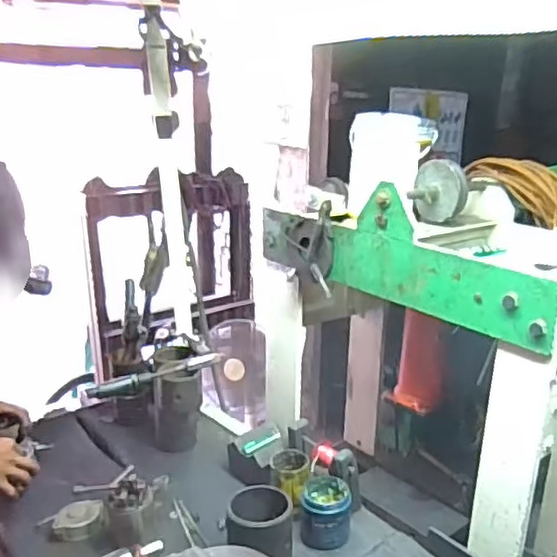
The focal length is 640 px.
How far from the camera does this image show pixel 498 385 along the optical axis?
1090 millimetres

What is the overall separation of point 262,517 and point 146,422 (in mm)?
564

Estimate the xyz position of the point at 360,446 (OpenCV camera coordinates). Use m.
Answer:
(0.252, 0.516, 1.897)

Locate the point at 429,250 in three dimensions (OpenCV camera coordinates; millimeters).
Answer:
(277, -48, 1157)

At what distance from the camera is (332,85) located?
2.782 meters

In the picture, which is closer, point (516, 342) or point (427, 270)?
point (516, 342)

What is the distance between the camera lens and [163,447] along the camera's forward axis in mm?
1491

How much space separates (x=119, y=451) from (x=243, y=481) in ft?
1.198

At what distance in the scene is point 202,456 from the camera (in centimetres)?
144.9

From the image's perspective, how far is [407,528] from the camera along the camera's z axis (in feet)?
4.754

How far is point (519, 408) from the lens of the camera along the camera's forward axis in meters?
1.066

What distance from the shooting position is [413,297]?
120.6cm

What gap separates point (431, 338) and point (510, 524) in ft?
1.431

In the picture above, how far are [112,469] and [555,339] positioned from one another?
1.013 m

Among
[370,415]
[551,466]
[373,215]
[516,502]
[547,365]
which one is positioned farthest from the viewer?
[370,415]

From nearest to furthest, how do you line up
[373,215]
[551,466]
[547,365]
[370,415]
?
1. [547,365]
2. [373,215]
3. [551,466]
4. [370,415]

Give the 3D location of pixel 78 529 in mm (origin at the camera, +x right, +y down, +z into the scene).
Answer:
(-379, 480, 1198)

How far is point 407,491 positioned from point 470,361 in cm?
40.9

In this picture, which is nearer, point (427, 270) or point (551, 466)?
point (427, 270)

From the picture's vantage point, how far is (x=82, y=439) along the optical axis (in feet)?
5.169

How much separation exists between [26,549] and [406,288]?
87.3 centimetres

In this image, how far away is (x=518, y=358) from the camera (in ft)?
3.413

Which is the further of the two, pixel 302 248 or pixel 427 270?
pixel 302 248
